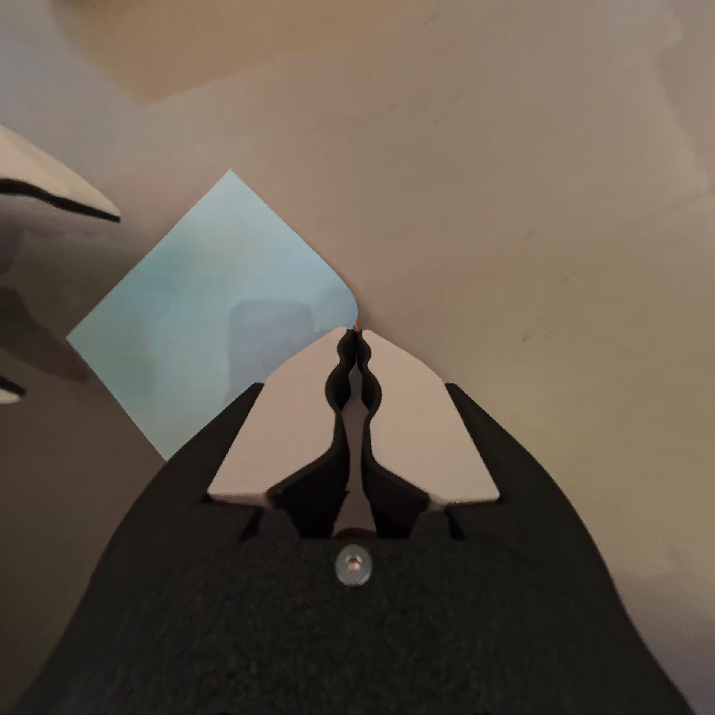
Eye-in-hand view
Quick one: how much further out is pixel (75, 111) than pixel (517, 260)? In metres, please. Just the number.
0.04
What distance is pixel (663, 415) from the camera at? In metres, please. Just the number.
0.15
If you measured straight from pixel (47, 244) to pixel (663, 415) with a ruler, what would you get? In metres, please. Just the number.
0.38
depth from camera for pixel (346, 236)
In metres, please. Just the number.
0.18
